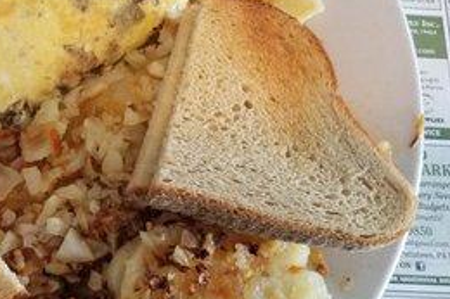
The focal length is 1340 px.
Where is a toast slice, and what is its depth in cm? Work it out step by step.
Position in the image: (263, 133)
Edge pixels: (173, 50), (381, 244)
Size in the image = √((381 - 173)² + (244 - 50)²) = 284 px
Actual size ≈ 10.4 cm
Distance from the camera = focal length · actual size / size in the image = 1340 · 10.4 / 284 = 49.1 cm
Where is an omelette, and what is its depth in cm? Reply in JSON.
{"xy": [9, 9], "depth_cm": 49.1}
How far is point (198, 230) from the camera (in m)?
0.481
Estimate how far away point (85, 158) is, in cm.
50.1
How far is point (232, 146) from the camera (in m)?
0.486
